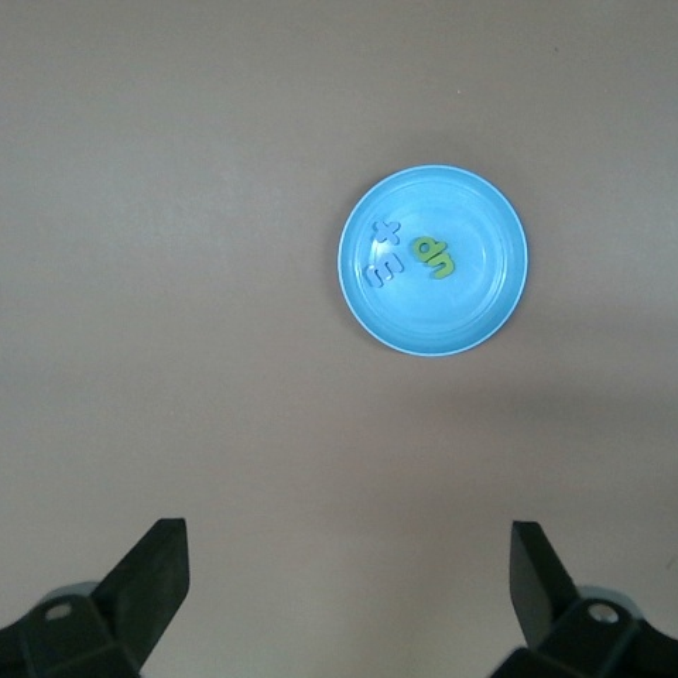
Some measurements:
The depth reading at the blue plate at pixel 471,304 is 60.0 cm.
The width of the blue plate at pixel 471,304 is 20.1 cm.
